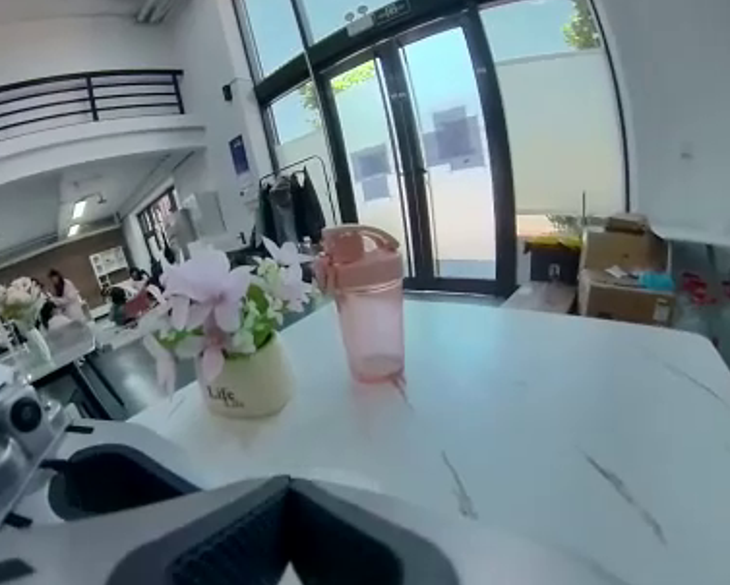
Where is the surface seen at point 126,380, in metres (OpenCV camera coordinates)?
(-2.170, 0.767, 2.046)

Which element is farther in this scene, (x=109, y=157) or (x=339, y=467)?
(x=109, y=157)

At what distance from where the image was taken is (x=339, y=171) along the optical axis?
2.91 m

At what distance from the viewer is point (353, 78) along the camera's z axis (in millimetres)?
2543

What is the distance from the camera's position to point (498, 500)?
0.18m

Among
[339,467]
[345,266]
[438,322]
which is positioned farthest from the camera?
[438,322]

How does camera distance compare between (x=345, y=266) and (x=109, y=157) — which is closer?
(x=345, y=266)

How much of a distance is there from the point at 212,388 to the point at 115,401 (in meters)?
2.33

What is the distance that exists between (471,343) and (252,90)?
12.515ft

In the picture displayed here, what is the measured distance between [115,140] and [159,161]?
1482 millimetres

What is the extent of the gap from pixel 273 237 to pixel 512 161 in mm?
2269

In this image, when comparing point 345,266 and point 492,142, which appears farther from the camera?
point 492,142

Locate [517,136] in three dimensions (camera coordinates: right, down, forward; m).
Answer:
(1.177, -1.178, 2.111)

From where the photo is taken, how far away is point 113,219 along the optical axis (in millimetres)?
4507

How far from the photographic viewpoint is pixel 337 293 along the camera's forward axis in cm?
31.0

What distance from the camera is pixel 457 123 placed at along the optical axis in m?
2.30

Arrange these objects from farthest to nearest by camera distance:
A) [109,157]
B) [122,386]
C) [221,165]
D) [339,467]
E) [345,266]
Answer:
[221,165] → [109,157] → [122,386] → [345,266] → [339,467]

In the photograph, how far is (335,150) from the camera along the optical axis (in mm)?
2851

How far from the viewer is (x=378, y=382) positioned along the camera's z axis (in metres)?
0.35

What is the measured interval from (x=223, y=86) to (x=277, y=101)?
70.6cm

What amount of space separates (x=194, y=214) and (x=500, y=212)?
3.65 m

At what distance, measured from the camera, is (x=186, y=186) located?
3.99m

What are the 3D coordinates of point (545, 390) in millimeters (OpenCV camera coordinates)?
(205, 101, 305)
